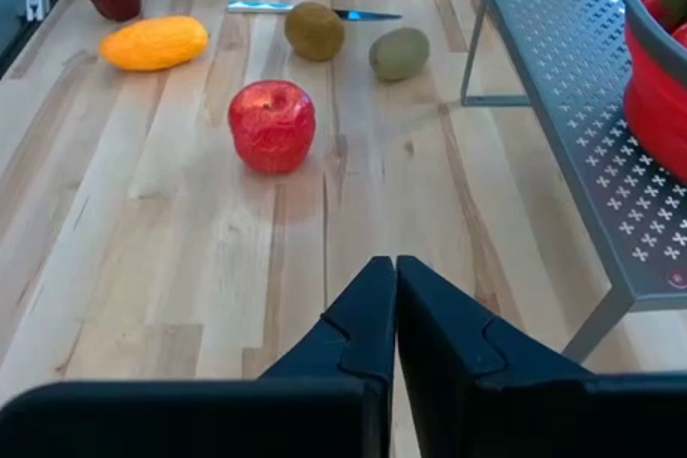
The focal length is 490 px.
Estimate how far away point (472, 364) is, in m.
0.061
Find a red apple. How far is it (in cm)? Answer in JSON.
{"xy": [273, 107], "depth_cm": 40.6}
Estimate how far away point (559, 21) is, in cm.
37.2
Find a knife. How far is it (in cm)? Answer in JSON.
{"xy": [238, 6], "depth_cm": 64.4}
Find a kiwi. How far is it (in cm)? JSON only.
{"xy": [312, 23], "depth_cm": 53.7}
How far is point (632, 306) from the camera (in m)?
0.219
